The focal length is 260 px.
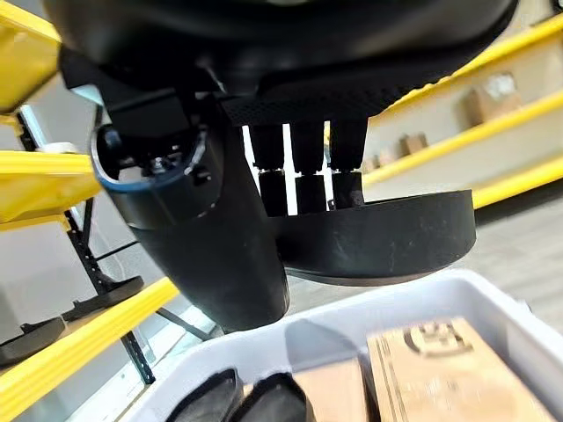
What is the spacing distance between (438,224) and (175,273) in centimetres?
9.0

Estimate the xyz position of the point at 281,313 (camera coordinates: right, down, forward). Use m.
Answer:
(0.001, 0.036, 0.102)

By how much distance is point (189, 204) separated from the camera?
0.061m

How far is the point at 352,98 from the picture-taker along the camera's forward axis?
75 mm

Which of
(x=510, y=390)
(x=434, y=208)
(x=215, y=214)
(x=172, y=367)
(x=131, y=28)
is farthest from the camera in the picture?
(x=172, y=367)

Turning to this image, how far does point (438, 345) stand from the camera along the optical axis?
0.298 metres

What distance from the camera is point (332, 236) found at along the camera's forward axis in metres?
0.091

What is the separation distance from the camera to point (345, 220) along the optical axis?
92 millimetres

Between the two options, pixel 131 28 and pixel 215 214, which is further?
pixel 215 214

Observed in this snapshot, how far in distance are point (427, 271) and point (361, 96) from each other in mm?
64

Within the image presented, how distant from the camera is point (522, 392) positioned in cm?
22.1

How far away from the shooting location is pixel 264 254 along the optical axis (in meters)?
0.082

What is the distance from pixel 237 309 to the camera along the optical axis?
88mm

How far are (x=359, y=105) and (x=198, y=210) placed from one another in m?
0.056

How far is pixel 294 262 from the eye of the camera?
0.095 m

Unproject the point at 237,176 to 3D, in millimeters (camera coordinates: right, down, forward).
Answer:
(-11, -11, 69)

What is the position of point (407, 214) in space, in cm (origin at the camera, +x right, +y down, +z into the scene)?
(4.4, -0.2, 9.2)

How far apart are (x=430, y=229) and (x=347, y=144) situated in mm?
58

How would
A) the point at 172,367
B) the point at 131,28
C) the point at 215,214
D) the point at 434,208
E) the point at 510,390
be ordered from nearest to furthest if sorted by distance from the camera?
the point at 131,28
the point at 215,214
the point at 434,208
the point at 510,390
the point at 172,367

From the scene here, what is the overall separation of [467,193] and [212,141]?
10.7cm

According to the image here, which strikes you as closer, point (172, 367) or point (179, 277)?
point (179, 277)

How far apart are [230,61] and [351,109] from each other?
4.8 centimetres

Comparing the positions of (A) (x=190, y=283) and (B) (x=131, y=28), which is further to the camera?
(A) (x=190, y=283)
